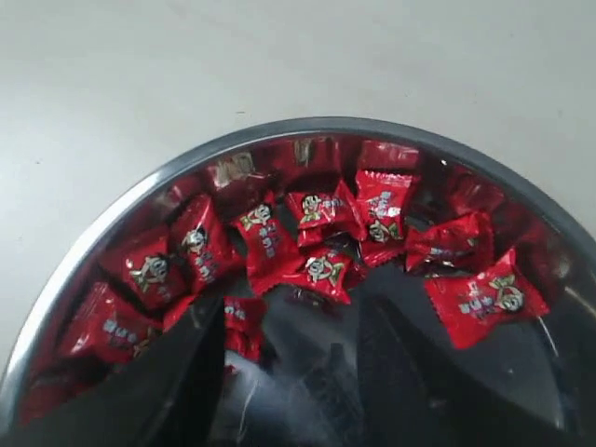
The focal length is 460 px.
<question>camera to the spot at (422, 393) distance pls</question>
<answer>74 millimetres</answer>
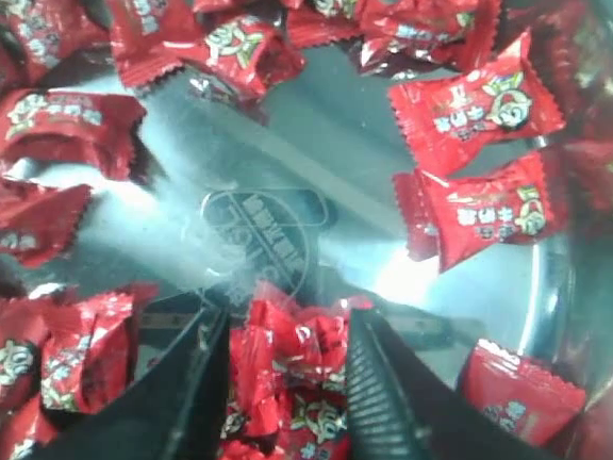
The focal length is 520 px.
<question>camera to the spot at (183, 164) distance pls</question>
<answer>155 millimetres</answer>
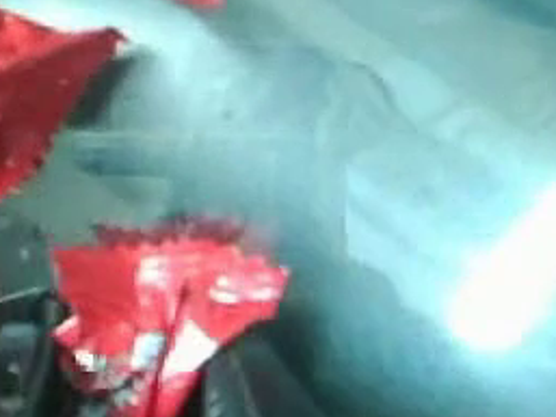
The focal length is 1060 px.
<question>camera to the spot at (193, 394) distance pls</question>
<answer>106 millimetres</answer>
